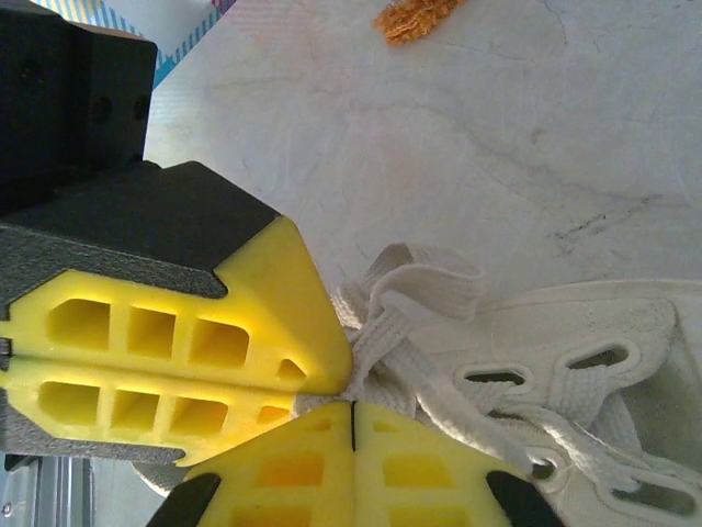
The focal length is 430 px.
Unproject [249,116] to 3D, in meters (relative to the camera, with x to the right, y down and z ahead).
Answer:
(-0.083, -0.128, 0.373)

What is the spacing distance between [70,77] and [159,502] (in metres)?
0.269

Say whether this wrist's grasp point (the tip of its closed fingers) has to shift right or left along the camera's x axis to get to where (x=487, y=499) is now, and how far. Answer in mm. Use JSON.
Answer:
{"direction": "right", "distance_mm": 18}

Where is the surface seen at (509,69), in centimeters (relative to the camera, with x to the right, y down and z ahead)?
(9.3, -11.1, 24.3)

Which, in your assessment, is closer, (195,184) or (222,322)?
(222,322)

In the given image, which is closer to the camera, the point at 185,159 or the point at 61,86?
the point at 61,86

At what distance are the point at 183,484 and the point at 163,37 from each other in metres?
0.606

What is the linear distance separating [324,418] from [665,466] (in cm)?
9.0

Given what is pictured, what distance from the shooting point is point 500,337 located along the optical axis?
0.148m

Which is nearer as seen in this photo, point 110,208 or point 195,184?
point 110,208

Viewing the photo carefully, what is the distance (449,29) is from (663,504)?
0.275 meters

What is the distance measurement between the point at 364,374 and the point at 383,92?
239 mm

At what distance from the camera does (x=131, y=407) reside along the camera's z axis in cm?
9.0

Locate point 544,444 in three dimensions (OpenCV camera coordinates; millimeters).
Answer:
(53, 48, 115)

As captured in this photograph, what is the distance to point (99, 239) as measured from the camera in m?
0.070

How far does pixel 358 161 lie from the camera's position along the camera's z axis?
0.926 feet

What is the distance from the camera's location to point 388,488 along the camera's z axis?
0.199 ft

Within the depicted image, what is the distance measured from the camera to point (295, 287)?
0.294 ft

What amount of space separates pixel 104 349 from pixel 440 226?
0.600 ft

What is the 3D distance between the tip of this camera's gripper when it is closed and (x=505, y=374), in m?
0.062

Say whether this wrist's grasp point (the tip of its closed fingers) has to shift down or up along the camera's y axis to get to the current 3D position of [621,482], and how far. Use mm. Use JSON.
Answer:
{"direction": "down", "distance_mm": 20}

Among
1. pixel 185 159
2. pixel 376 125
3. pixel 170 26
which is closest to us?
pixel 376 125

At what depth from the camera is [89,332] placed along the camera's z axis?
7.9 centimetres

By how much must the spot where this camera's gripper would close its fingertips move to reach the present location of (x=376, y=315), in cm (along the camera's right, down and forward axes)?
(0.7, -2.2, 2.2)

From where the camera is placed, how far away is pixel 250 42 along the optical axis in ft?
1.374

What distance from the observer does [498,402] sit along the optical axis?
12.3 centimetres

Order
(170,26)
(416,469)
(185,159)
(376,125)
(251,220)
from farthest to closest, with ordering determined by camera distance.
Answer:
(170,26), (185,159), (376,125), (251,220), (416,469)
